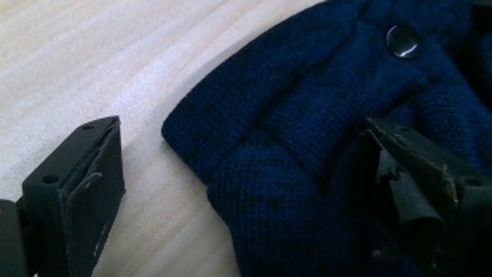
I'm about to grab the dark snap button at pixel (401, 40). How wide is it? Just about 0.4 in.
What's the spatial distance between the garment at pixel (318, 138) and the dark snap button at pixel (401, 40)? ~1.7 in
